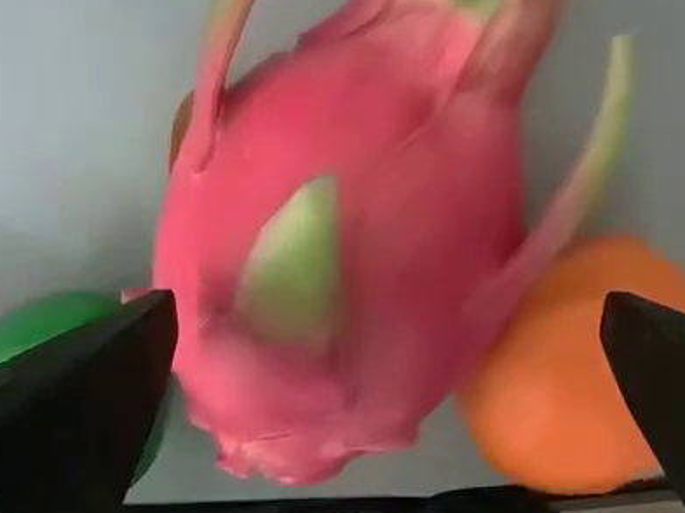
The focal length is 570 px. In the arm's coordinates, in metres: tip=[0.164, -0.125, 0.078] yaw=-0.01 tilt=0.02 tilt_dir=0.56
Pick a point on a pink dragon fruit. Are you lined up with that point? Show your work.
Pink dragon fruit: pixel (349, 260)
Going straight down, the gripper lands at: (391, 305)
Gap right in the picture ≈ -0.008 m
Gap up in the picture ≈ 0.011 m
Picture right, in the arm's axes = (cos(yaw), sin(yaw)) = (cos(-0.01), sin(-0.01)) = (1.000, -0.010)
Picture up, in the arm's axes = (-sin(yaw), cos(yaw)) = (0.010, 1.000)
Move = gap right · picture right + gap up · picture up = -0.008 · (1.000, -0.010) + 0.011 · (0.010, 1.000) = (-0.008, 0.011) m
New position = tip + move = (0.164, -0.125) + (-0.008, 0.011) = (0.156, -0.114) m
Distance to move = √((-0.008)² + 0.011²) = 0.014 m
Lined up (within 0.02 m)? 0.014 < 0.02, so yes
